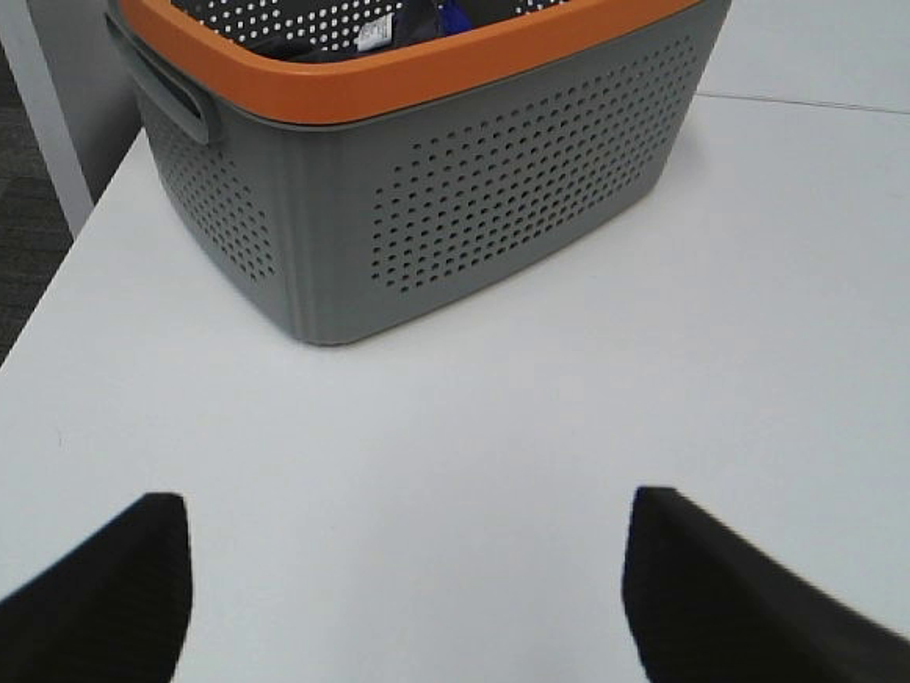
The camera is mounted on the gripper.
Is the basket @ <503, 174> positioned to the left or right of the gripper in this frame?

Right.

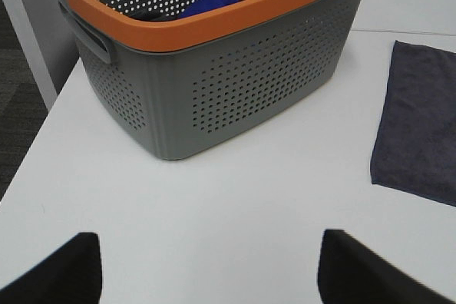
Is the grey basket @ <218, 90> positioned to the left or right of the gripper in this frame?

Right.

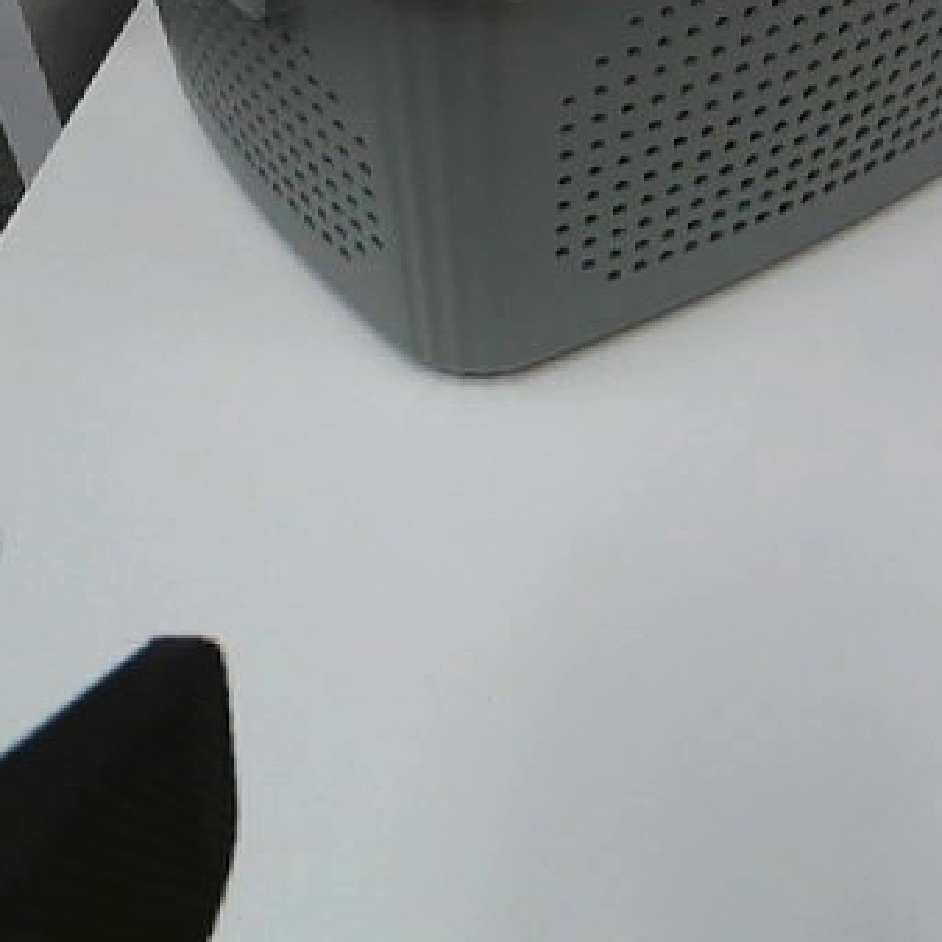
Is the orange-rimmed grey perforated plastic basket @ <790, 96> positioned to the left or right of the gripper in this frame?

Right.

